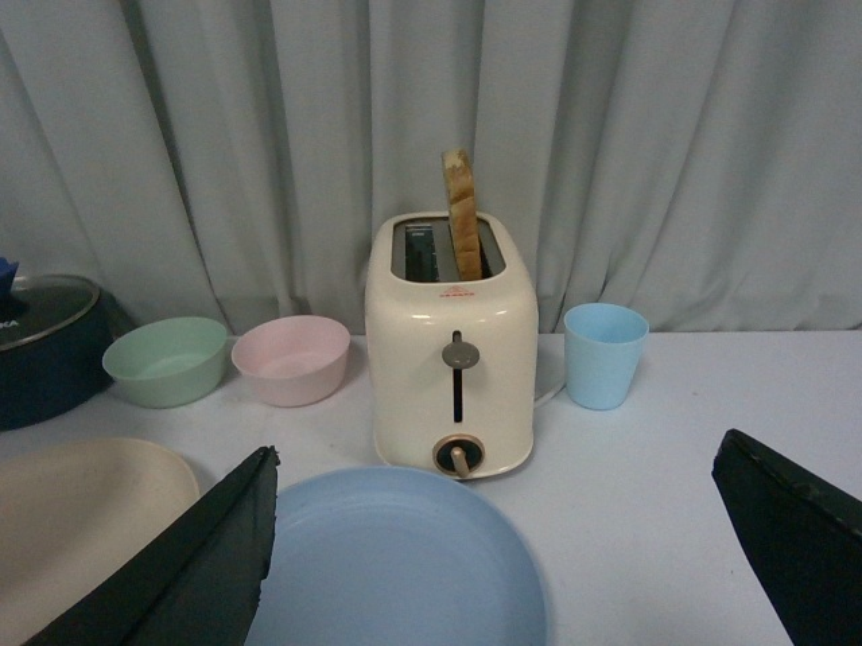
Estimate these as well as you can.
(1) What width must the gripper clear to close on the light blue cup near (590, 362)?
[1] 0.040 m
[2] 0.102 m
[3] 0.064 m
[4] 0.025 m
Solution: [3]
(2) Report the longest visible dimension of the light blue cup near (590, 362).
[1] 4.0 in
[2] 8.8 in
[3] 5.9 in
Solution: [1]
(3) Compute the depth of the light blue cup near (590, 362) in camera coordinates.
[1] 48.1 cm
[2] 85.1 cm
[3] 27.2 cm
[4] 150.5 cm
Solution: [1]
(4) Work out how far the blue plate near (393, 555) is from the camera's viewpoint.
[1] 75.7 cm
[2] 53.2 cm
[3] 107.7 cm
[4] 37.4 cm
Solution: [4]
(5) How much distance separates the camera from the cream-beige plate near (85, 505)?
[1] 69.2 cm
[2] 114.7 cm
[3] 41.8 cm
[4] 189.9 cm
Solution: [3]
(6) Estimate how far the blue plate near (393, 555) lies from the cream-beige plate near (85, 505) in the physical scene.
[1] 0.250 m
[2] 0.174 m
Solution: [1]
